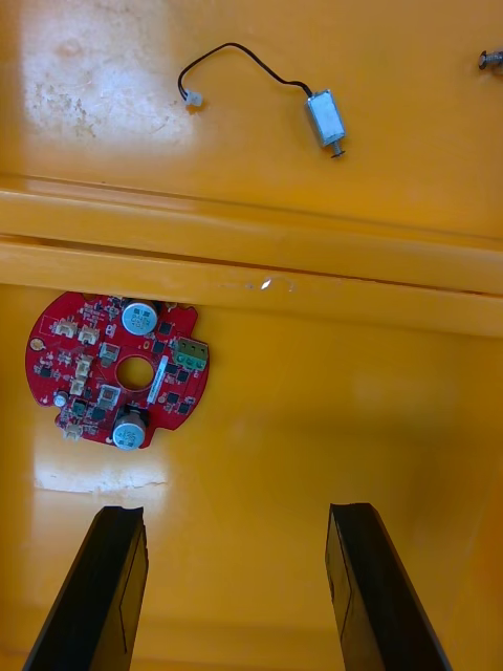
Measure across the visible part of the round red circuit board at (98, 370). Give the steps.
True size: about 9.2 cm
Opposite edges: (25, 363), (207, 382)
Size in the image = sqrt((207 - 25)^2 + (382 - 363)^2) = 183 px
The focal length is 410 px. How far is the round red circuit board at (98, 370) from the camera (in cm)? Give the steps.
Depth = focal length * true size / size in the image = 410 * 9.2 / 183 = 20.6 cm
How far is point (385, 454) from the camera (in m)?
0.237
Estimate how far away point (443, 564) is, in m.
0.260
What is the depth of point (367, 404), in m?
0.229
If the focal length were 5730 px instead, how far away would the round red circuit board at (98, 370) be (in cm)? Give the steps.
Depth = focal length * true size / size in the image = 5730 * 9.2 / 183 = 288.1 cm
